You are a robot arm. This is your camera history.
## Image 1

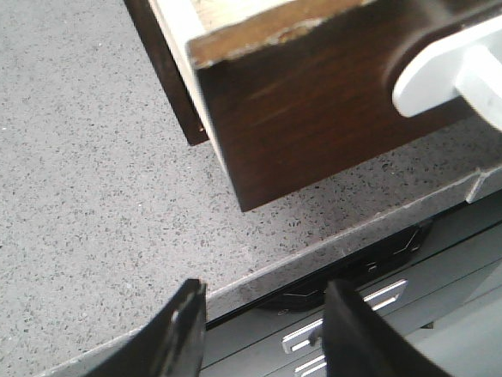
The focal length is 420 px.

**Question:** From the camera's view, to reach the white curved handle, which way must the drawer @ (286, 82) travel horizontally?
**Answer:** Right

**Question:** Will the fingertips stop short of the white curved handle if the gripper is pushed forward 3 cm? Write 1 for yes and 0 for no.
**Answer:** 0

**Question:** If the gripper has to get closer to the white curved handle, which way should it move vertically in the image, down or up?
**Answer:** Up

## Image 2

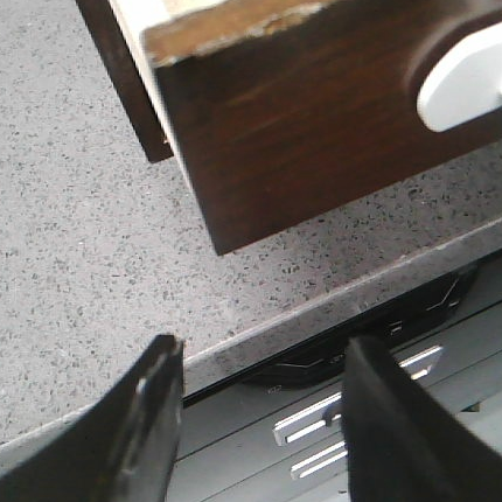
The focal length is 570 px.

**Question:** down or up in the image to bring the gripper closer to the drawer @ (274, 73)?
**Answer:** Up

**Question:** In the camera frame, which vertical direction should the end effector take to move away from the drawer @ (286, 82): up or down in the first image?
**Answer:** Down

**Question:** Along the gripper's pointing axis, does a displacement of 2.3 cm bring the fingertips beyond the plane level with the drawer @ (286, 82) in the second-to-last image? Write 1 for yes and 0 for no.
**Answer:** 1

